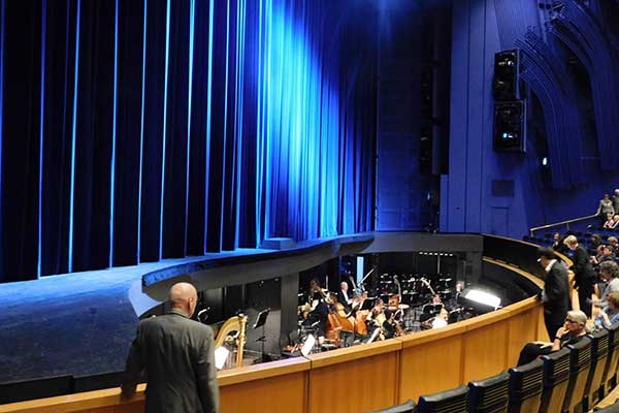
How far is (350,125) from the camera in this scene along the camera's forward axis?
18.1m

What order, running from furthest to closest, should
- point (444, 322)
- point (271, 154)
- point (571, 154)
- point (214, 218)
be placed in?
1. point (571, 154)
2. point (271, 154)
3. point (214, 218)
4. point (444, 322)

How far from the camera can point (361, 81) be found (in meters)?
18.9

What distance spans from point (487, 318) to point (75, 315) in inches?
137

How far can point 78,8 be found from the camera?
7.45m

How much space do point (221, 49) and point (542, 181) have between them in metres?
12.0

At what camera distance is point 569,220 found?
688 inches

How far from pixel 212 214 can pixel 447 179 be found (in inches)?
438

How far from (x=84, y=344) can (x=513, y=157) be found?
16.8m

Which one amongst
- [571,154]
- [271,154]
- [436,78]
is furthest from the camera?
[436,78]

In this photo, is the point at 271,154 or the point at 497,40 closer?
the point at 271,154

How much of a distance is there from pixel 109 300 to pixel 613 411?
4453mm

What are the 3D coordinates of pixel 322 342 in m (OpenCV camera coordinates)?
(0.19, 2.04, 8.60)

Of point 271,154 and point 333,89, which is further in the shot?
point 333,89

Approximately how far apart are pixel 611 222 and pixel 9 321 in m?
13.3

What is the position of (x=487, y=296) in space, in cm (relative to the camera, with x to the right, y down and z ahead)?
(310, 157, 998)

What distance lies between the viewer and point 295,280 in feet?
38.9

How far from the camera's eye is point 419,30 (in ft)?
66.6

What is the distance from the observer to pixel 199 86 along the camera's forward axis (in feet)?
32.8

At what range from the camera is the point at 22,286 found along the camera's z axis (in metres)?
6.28

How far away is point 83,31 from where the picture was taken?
7.43m

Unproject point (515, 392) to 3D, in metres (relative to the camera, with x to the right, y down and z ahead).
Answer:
(1.28, 1.16, 3.57)

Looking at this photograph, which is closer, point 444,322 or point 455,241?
point 444,322
